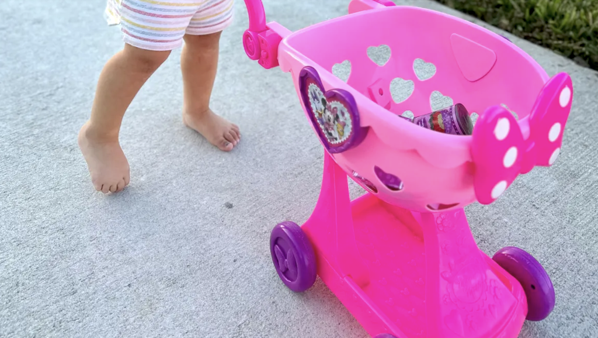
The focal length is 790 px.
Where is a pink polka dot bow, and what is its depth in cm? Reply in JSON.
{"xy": [520, 140], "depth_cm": 86.1}
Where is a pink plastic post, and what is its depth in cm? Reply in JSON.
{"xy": [341, 221], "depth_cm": 109.4}
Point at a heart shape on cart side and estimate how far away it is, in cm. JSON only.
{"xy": [331, 113], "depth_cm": 93.0}
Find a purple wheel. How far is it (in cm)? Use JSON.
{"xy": [529, 280], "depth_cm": 107.5}
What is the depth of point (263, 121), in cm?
151.3
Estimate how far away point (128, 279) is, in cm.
117.4
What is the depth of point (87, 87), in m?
1.587
